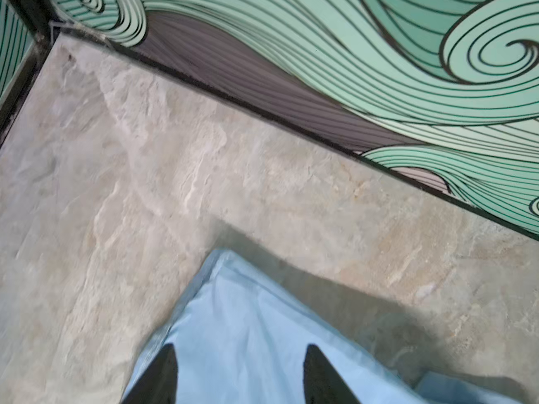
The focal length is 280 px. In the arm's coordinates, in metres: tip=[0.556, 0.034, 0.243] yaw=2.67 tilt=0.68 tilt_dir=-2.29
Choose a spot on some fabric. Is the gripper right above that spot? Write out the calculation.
Fabric: pixel (241, 330)
Where the gripper would land: (196, 286)
Error right in the image ≈ 0.049 m
Error up in the image ≈ -0.045 m
Image right, in the arm's axes = (cos(yaw), sin(yaw)) = (cos(2.67), sin(2.67)) = (-0.891, 0.454)
Image up, in the arm's axes = (-sin(yaw), cos(yaw)) = (-0.454, -0.891)
Move = error right × image right + error up × image up = 0.049 × (-0.891, 0.454) + (-0.045) × (-0.454, -0.891) = (-0.023, 0.062) m
New position = tip + move = (0.556, 0.034) + (-0.023, 0.062) = (0.533, 0.096) m
Length of the move = √((-0.023)² + 0.062²) = 0.066 m
Lined up (within 0.02 m)? 0.066 ≥ 0.02, so no
